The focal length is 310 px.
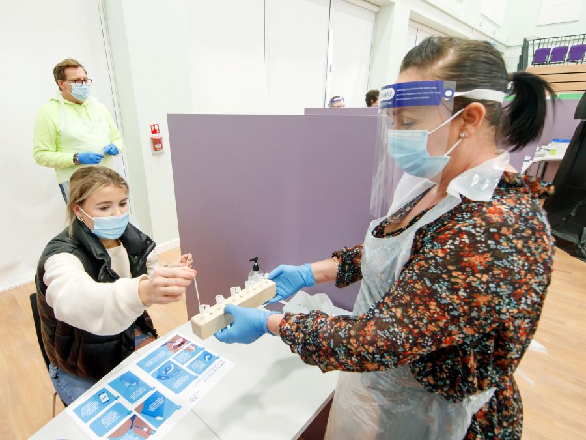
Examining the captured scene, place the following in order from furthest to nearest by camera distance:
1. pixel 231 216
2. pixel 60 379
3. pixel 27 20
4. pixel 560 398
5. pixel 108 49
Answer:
pixel 108 49
pixel 27 20
pixel 560 398
pixel 231 216
pixel 60 379

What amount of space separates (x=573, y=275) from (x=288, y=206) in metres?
3.09

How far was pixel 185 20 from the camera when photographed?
8.59 ft

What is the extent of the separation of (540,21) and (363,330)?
34.4 ft

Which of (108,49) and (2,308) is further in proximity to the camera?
(108,49)

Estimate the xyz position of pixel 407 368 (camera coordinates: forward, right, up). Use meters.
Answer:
(0.69, 0.25, -0.33)

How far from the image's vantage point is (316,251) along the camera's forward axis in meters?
1.27

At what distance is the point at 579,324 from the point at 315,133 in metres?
2.49

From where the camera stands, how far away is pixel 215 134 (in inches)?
51.8

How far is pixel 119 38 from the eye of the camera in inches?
94.9

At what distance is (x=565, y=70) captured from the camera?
4680mm

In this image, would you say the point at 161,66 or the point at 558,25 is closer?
the point at 161,66

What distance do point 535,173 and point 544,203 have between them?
0.89m

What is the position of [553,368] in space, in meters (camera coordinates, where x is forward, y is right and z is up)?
(1.86, 1.53, -0.87)

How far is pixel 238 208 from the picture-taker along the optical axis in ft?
4.52

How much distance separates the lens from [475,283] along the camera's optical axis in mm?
510

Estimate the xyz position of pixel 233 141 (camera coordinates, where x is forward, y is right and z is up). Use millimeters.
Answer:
(1285, -248, 324)

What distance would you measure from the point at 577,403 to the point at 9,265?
3765mm

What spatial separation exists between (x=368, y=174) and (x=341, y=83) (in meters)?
4.10

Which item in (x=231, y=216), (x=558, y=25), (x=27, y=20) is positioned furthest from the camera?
(x=558, y=25)

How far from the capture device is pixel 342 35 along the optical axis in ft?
14.0

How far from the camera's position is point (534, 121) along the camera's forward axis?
0.65 meters

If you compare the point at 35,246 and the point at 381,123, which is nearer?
the point at 381,123
